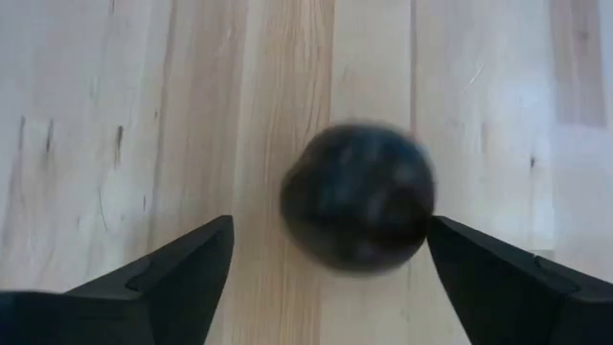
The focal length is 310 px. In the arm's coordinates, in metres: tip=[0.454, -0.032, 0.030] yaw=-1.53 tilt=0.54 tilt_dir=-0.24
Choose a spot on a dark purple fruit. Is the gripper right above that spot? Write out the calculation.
Dark purple fruit: at (359, 196)
Going straight down, the gripper lands at: (337, 229)
Offset right in the picture ≈ 0.004 m
Offset up in the picture ≈ 0.010 m
Picture right, in the arm's axes = (cos(yaw), sin(yaw)) = (cos(-1.53), sin(-1.53)) = (0.041, -0.999)
Picture up, in the arm's axes = (-sin(yaw), cos(yaw)) = (0.999, 0.041)
Move = offset right * picture right + offset up * picture up = 0.004 * (0.041, -0.999) + 0.010 * (0.999, 0.041) = (0.010, -0.004) m
New position = tip + move = (0.454, -0.032) + (0.010, -0.004) = (0.464, -0.036) m
Distance to move = sqrt(0.010^2 + (-0.004)^2) = 0.011 m
Lined up (within 0.02 m)? 0.011 < 0.02, so yes
